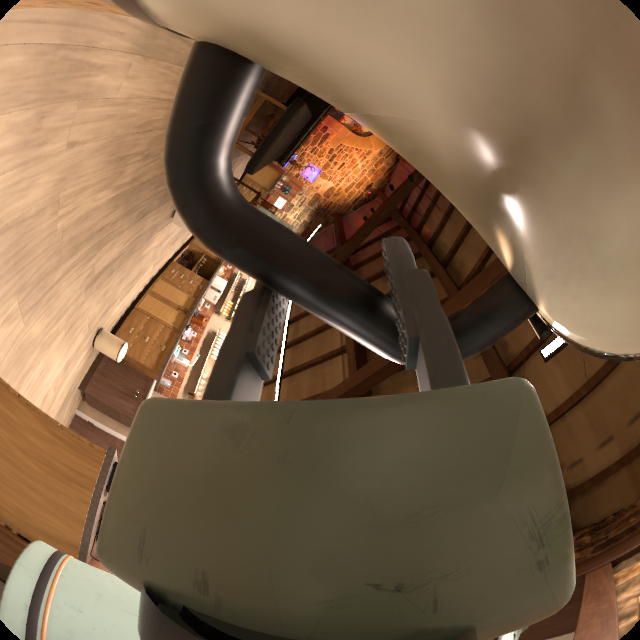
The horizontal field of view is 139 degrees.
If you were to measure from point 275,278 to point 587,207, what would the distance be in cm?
8.7

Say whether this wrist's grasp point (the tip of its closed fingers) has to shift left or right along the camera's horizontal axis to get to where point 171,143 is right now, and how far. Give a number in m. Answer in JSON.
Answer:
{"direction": "left", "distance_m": 0.050}

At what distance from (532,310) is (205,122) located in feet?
0.443

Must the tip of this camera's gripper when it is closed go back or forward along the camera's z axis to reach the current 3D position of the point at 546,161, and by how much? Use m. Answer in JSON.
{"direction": "back", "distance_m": 0.105}

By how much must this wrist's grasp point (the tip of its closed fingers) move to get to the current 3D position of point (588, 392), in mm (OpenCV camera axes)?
(1852, 539, 971)

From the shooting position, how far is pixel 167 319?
325.4cm

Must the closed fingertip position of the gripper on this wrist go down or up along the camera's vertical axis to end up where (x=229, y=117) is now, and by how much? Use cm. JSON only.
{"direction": "up", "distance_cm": 1.9}

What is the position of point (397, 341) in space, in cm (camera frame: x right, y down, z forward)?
(3.2, 0.9, 10.6)

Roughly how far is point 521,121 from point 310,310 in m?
0.087

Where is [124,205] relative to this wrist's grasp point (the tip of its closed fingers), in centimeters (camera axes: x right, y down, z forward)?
(-149.1, -83.2, 135.9)

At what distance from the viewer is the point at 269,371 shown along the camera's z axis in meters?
0.088

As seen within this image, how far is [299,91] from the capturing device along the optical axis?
3.824 metres

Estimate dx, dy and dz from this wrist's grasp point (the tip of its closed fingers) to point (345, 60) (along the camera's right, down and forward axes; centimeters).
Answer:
(-0.4, -0.6, -10.1)

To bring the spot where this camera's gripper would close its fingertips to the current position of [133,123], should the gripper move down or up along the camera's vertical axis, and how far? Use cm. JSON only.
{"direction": "up", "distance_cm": 108.1}

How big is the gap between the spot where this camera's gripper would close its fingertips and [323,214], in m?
7.483

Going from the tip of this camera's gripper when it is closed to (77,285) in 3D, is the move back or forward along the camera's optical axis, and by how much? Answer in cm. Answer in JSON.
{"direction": "forward", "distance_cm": 121.9}

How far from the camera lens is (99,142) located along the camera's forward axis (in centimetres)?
78.2

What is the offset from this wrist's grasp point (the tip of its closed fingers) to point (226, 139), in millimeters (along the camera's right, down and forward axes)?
(-35, -15, -69)

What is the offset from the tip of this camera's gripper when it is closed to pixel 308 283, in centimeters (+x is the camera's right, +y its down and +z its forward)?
(-1.2, 2.4, -4.1)

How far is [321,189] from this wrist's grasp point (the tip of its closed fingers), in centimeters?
729.0
